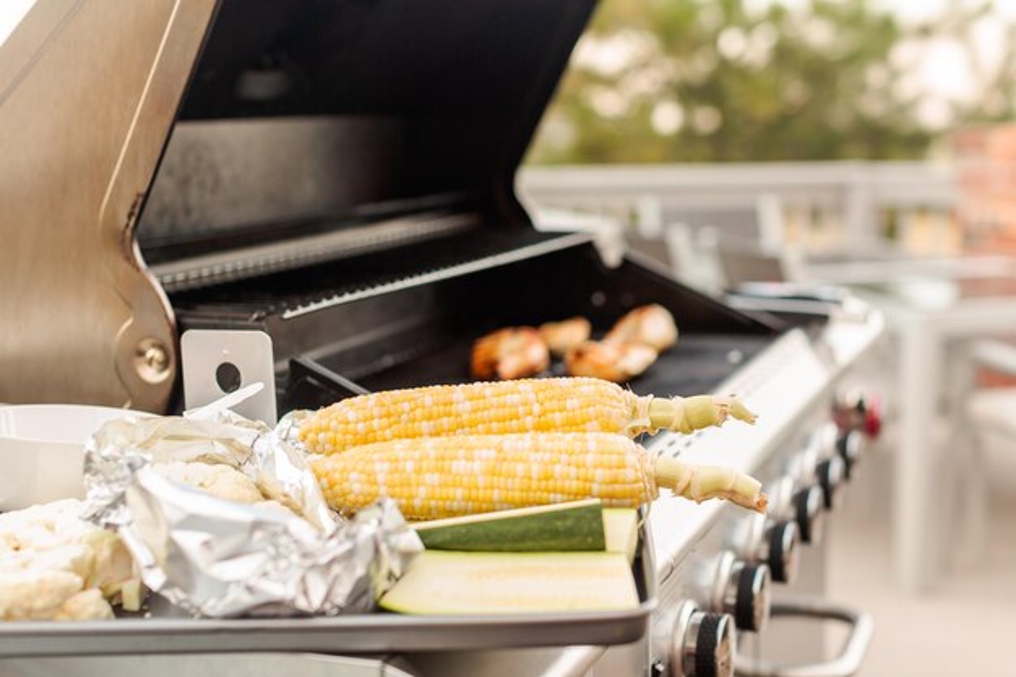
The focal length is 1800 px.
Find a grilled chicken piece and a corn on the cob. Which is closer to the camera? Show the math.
Grilled chicken piece: pixel (609, 361), depth: about 152.5 cm
Corn on the cob: pixel (508, 411), depth: about 104.6 cm
Depths: 104.6 < 152.5
Closer to the camera: corn on the cob
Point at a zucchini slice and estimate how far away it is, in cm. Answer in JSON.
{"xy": [513, 583], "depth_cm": 89.2}
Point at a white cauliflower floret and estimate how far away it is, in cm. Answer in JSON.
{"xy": [211, 479], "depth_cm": 96.8}
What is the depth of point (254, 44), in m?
1.399
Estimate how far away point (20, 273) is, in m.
1.182
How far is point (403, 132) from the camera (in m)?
1.766
